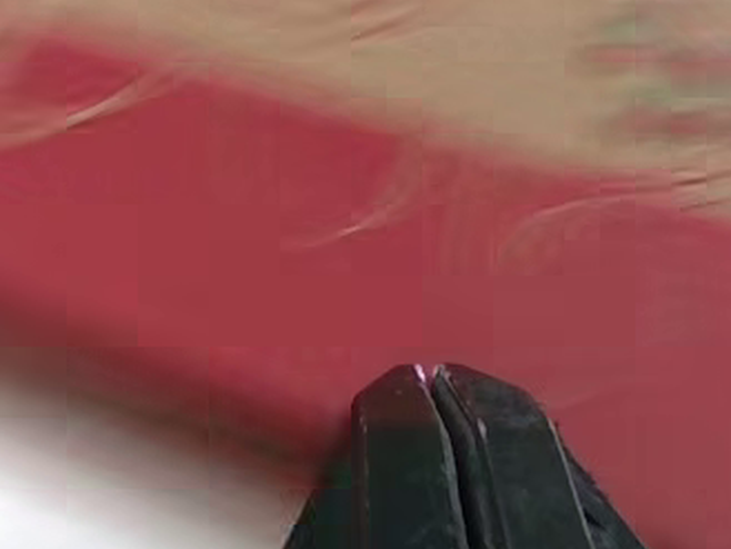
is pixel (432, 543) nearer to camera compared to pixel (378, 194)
Yes.
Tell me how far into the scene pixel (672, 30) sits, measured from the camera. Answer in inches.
5.6 in.
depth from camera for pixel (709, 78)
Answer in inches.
5.4 in.
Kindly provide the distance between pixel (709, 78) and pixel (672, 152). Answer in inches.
0.7 in.
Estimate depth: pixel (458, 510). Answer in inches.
2.6 in.
